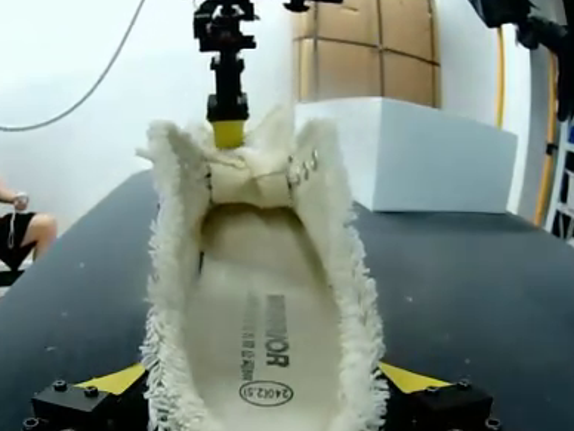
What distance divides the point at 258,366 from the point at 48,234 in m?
1.433

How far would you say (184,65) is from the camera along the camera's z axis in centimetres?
136.8

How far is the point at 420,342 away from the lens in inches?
5.86

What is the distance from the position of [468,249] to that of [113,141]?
159.4 centimetres

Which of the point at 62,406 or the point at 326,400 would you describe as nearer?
the point at 62,406

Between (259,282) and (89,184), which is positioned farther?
(89,184)

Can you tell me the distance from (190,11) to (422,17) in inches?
48.88

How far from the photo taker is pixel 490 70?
3.884 feet

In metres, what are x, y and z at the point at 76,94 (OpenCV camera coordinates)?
(-1.062, -0.675, 1.267)

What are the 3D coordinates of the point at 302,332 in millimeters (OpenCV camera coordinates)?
(7, 47, 121)

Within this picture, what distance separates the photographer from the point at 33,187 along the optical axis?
4.380 feet

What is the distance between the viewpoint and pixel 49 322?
0.456 ft

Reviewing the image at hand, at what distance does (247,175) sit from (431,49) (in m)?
1.778

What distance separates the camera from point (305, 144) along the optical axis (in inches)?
6.04

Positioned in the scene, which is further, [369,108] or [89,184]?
[89,184]

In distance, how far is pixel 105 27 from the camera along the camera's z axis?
3.942ft

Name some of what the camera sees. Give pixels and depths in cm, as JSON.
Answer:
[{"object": "tongue", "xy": [250, 176], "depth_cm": 19.0}, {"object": "insole", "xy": [259, 329], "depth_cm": 12.1}]

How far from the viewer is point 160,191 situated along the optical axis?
11.1 centimetres
